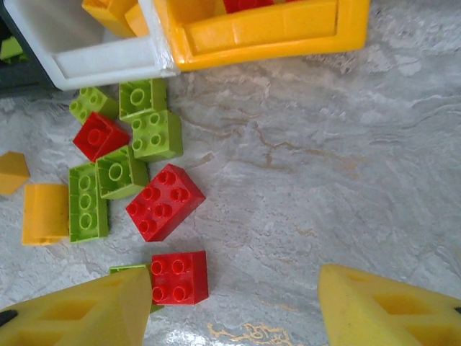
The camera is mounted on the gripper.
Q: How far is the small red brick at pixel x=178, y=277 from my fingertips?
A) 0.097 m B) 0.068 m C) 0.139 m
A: A) 0.097 m
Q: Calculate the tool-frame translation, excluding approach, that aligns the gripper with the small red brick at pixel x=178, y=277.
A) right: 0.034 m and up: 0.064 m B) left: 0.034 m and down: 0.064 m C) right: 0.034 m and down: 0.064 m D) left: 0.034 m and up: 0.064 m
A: B) left: 0.034 m and down: 0.064 m
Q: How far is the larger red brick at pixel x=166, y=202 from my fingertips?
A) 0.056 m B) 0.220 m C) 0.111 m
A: C) 0.111 m
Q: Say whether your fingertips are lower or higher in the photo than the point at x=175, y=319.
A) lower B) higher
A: B) higher
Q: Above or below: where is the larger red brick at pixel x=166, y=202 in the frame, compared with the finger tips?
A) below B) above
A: B) above
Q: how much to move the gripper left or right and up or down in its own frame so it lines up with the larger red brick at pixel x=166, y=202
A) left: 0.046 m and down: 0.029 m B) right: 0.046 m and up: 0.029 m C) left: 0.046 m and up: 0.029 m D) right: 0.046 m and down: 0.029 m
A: A) left: 0.046 m and down: 0.029 m
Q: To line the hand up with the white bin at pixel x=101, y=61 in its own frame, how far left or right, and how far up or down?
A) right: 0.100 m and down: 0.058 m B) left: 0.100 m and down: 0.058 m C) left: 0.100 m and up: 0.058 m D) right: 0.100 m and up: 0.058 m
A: C) left: 0.100 m and up: 0.058 m
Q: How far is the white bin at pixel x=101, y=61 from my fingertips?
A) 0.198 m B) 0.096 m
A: A) 0.198 m
